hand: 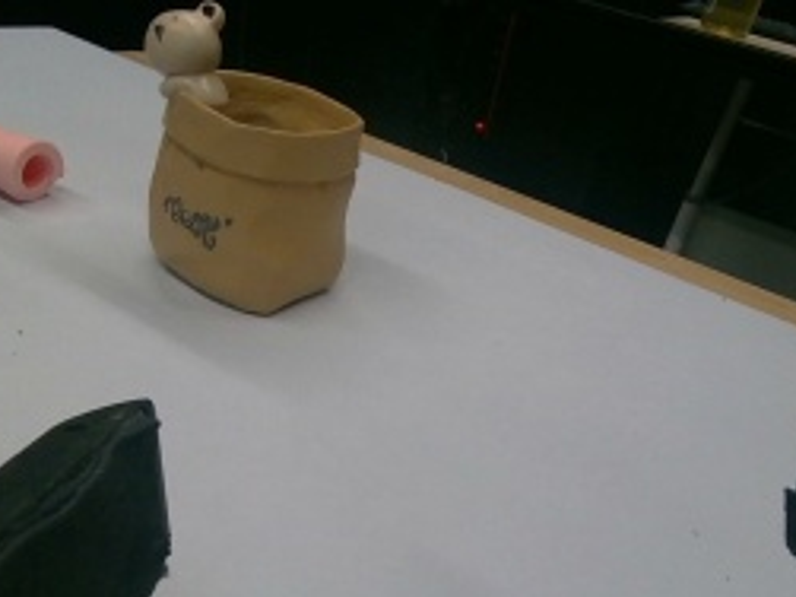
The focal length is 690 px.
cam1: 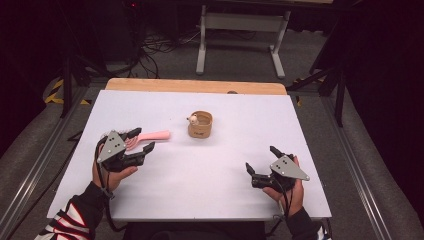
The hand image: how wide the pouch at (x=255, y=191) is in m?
0.077 meters

